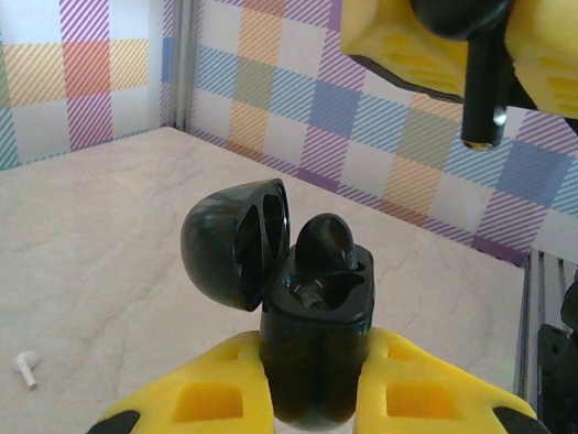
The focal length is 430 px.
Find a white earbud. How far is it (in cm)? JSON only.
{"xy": [25, 371], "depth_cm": 33.7}
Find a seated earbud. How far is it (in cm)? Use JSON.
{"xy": [324, 239], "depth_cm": 9.0}
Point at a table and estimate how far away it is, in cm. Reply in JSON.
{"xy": [97, 263], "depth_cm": 47.8}
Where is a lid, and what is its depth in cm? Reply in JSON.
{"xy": [235, 247], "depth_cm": 7.3}
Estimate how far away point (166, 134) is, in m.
0.845
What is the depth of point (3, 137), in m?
0.621
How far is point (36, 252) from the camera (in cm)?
47.4
